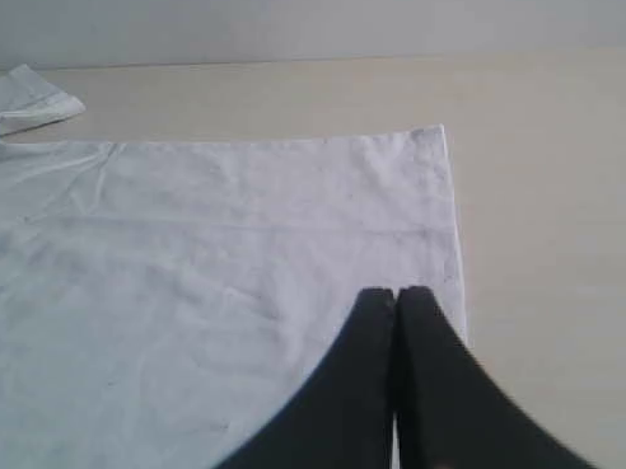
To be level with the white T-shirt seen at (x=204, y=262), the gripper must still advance 26cm.
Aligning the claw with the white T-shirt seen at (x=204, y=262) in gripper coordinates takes 12cm left and 13cm down.
